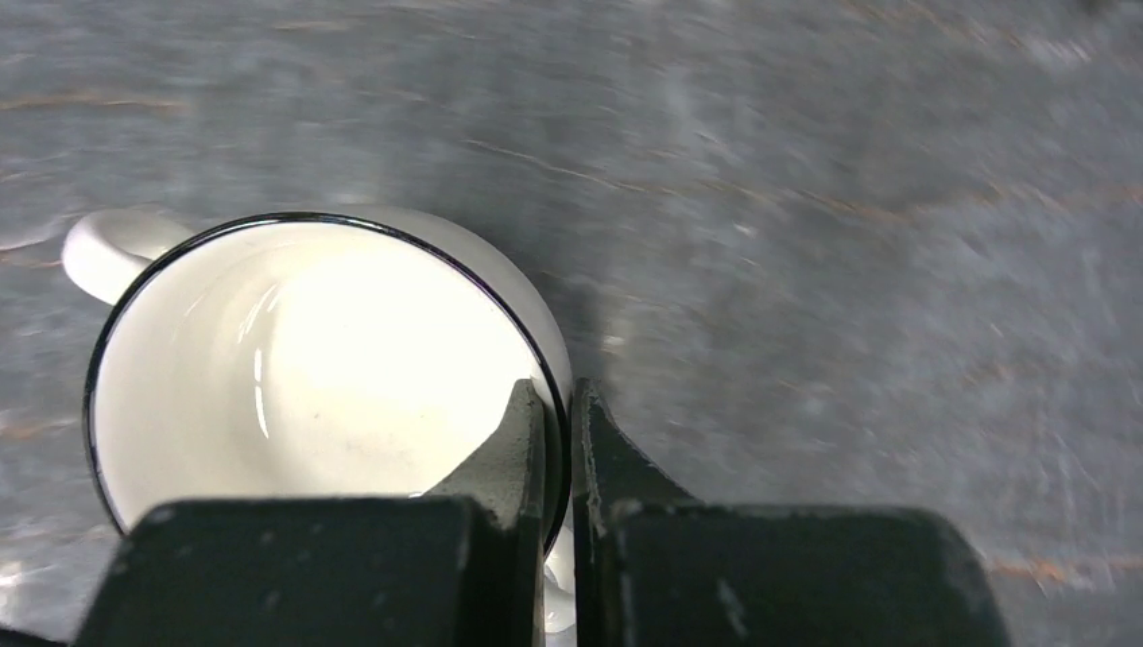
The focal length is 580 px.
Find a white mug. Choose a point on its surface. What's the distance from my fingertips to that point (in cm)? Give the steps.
Where the fingertips would meet: at (562, 391), depth ≈ 15.0 cm
White mug: at (320, 344), depth ≈ 16.0 cm
Forward = object depth - fingertip depth = 16.0 - 15.0 = 1.0 cm
Right of the fingertips ≈ -6.7 cm
Down from the fingertips ≈ -1.2 cm
Straight-line distance = √(forward² + right² + down²) = √(1.0² + (-6.7)² + (-1.2)²) = 6.9 cm
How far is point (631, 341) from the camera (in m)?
0.186
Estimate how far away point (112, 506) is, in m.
0.126
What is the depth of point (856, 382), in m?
0.191
